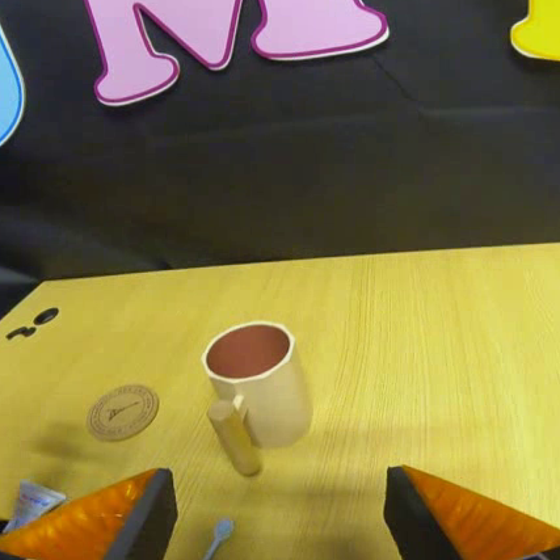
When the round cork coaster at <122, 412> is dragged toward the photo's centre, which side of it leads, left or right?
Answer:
right
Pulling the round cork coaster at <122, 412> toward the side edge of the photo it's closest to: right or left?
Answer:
left
